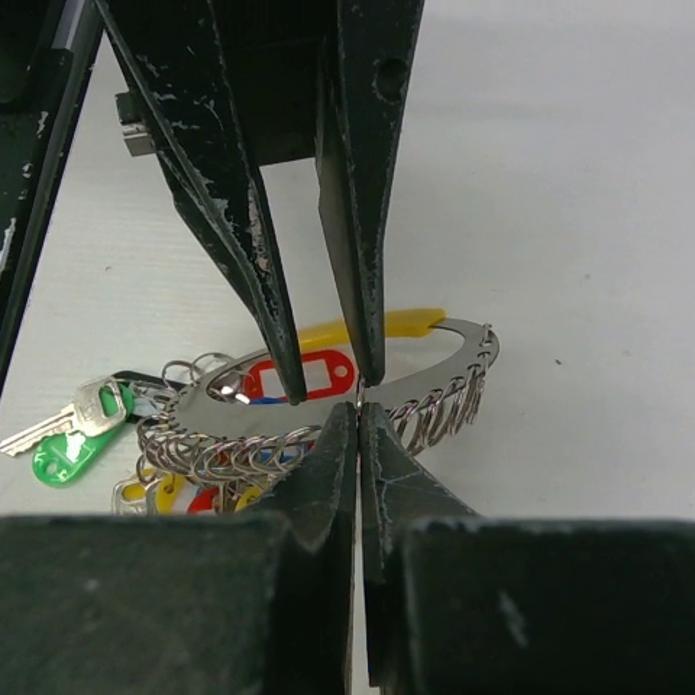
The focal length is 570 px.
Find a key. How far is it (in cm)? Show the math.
Pixel: (83, 416)
Edge pixels: (2, 449), (122, 396)
Size in pixels = √((122 − 2)² + (449 − 396)²) = 131 px
Physical size ≈ 5.2 cm
Distance = focal length × physical size / size in pixels = 570 × 5.2 / 131 = 22.6 cm
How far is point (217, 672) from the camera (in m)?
0.028
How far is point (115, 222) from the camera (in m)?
0.278
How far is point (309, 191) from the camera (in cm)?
29.3
